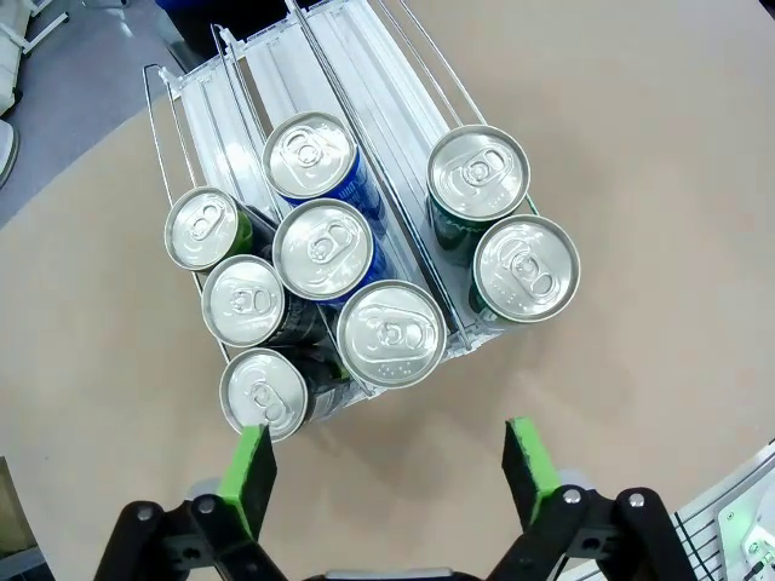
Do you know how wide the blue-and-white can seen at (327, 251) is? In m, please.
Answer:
Roughly 0.051 meters
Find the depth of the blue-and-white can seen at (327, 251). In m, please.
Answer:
Roughly 0.213 meters
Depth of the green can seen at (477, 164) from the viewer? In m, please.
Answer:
Roughly 0.208 meters
